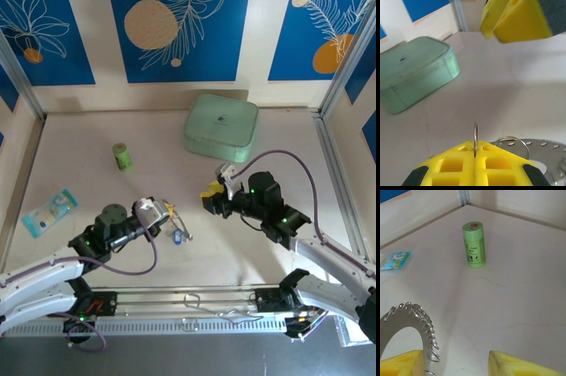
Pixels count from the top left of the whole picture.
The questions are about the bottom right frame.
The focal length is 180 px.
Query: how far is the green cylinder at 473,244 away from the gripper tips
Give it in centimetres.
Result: 36.2
